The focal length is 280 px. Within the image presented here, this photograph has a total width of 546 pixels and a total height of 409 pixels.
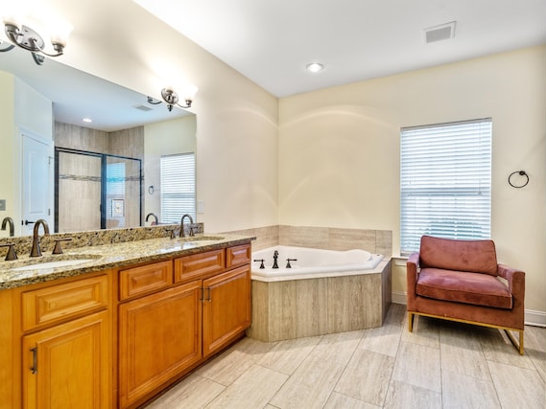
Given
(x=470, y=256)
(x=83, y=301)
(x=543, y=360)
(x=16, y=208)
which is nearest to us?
(x=83, y=301)

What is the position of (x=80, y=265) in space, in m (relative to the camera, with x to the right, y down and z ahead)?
(-0.88, 0.28, 1.33)

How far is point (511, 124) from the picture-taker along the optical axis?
272 cm

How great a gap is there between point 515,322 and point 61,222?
10.9 feet

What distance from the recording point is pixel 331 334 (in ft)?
8.34

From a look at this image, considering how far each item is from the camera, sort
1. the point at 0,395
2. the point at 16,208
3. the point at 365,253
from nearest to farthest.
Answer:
1. the point at 0,395
2. the point at 16,208
3. the point at 365,253

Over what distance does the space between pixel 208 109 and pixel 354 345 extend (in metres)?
2.54

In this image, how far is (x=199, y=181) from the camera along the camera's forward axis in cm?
274

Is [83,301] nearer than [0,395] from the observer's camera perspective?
No

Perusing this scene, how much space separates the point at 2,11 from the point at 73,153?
2.58ft

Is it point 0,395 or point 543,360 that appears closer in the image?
point 0,395

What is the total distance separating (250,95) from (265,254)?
1938 mm

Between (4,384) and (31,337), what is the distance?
0.54ft

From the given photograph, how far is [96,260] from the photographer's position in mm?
1516

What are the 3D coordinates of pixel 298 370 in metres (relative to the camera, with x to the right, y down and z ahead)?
(0.18, 1.17, 2.00)

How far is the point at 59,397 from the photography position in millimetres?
1243

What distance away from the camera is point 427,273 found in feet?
8.57

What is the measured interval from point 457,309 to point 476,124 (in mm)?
1880

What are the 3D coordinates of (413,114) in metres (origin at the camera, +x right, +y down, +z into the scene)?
(1.58, -1.01, 3.15)

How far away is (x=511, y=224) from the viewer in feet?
8.97

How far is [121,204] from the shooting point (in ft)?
7.15

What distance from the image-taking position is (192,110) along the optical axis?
8.71 feet

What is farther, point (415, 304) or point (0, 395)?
point (415, 304)
